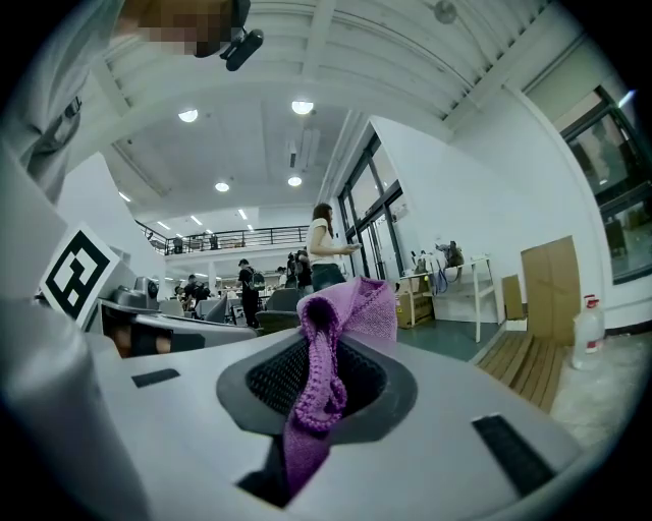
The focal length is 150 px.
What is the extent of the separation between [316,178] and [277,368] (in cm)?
634.8

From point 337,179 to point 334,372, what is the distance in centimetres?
587.8

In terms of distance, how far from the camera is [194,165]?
3.608 metres

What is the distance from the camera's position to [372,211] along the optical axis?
410.4 centimetres

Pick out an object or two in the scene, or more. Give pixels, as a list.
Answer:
- purple cloth [350, 309]

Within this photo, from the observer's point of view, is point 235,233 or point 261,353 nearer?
point 261,353

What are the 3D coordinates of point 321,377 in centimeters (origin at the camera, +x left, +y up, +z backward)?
(0.1, -7.4, -7.8)

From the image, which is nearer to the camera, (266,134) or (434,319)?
(434,319)

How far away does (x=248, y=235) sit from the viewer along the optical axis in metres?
5.811

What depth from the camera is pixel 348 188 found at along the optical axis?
5.319 meters

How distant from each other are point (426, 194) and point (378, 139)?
2531mm

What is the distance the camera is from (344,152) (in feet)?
13.973

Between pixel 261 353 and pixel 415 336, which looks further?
pixel 415 336

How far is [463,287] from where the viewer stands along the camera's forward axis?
136.4 centimetres

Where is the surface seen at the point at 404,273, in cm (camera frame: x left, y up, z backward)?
(-120.2, -26.5, -209.6)

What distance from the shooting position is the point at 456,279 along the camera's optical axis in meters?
1.381

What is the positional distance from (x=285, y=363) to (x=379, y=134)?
416.9 centimetres

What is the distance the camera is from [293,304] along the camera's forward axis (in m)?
1.702
